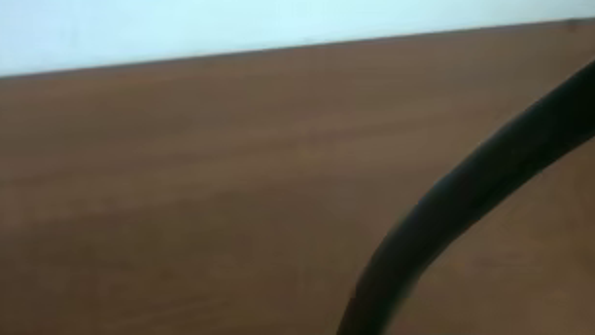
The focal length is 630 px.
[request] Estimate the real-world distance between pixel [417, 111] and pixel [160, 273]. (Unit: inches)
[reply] 9.7 inches.
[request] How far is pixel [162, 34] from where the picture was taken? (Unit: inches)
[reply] 20.9 inches.
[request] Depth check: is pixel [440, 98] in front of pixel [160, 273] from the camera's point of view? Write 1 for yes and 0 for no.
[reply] 0
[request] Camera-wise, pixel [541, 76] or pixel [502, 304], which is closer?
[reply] Pixel [502, 304].
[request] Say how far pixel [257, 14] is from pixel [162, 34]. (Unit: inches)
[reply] 3.2 inches.
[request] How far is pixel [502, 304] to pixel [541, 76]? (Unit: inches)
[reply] 9.7 inches.
